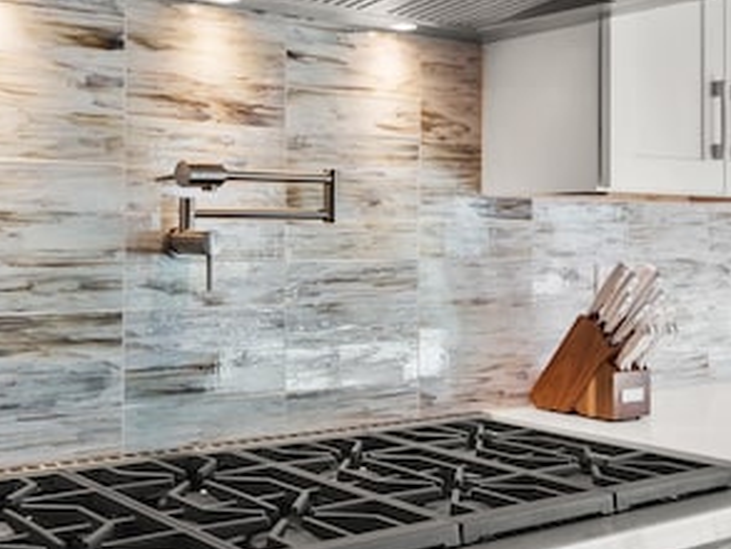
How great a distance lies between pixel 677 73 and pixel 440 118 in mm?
468

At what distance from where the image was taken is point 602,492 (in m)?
1.54

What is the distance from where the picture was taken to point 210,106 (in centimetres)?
192

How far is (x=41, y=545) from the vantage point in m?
1.29

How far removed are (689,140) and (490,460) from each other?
789mm

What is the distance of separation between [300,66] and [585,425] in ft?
2.87

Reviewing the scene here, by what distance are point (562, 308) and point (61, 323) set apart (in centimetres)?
114

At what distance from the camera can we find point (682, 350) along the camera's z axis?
8.78ft

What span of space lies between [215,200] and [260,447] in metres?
0.43

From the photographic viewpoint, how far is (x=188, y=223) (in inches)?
72.9

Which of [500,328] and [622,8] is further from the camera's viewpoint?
[500,328]

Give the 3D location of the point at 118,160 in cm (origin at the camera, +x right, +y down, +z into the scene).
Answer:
(-41, -19, 182)

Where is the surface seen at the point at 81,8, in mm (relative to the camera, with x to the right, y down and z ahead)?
(-457, -427, 1781)

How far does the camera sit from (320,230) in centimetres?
207

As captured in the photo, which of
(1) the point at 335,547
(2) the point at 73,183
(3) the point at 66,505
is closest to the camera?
(1) the point at 335,547

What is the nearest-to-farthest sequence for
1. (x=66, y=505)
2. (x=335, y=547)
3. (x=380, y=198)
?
(x=335, y=547) < (x=66, y=505) < (x=380, y=198)

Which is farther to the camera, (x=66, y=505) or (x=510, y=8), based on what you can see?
(x=510, y=8)

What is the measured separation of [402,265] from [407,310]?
90 mm

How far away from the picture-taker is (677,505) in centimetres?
162

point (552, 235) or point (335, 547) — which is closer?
point (335, 547)

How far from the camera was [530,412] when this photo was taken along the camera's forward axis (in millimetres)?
2274

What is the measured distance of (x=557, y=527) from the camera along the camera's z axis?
57.4 inches

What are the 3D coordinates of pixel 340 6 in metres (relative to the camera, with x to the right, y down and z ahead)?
(-0.04, -0.47, 1.94)
